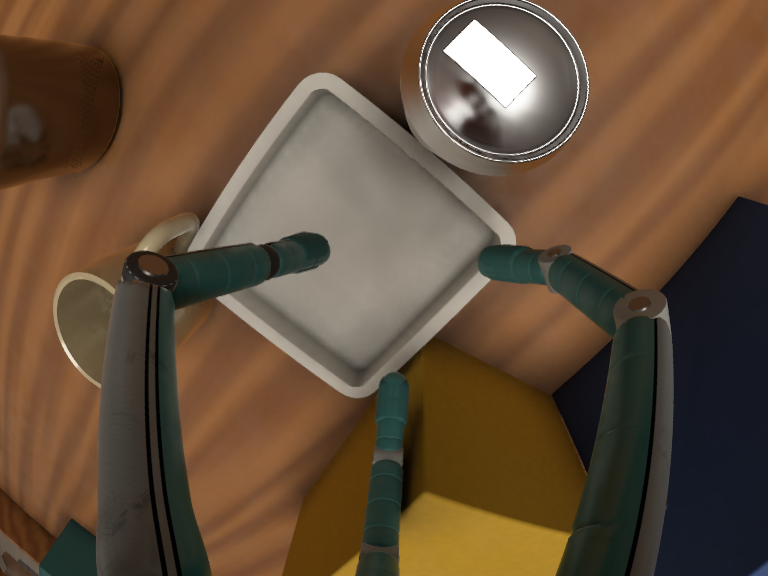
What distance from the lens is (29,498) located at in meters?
0.47

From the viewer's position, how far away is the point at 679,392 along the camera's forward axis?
0.18 metres

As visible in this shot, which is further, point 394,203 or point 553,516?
point 394,203

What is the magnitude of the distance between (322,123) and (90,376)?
0.21 meters

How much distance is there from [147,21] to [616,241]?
35.9 centimetres

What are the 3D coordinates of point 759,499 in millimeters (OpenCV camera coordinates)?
(165, 93, 99)

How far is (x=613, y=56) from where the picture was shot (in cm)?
19.1

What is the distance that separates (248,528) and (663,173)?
0.52 meters

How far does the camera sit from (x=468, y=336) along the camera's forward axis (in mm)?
268

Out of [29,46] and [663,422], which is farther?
[29,46]

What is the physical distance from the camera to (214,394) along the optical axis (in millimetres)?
304

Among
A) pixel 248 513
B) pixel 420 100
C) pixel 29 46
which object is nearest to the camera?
pixel 420 100

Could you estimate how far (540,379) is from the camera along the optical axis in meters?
0.28

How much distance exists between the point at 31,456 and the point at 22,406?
12.8 centimetres

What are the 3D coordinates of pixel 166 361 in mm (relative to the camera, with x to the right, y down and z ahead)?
(-41, 14, 66)

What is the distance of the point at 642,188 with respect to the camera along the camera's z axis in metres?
0.22

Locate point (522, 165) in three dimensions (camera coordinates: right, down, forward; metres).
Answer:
(0.041, -0.037, 0.110)

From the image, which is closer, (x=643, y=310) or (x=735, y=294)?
(x=643, y=310)

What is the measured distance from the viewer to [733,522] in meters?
0.10

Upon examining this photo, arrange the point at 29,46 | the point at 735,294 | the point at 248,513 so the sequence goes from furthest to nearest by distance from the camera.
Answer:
the point at 248,513 > the point at 735,294 > the point at 29,46

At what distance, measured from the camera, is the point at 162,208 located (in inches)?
9.75

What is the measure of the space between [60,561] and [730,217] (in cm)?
94.6

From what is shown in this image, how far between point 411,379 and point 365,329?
0.05 metres
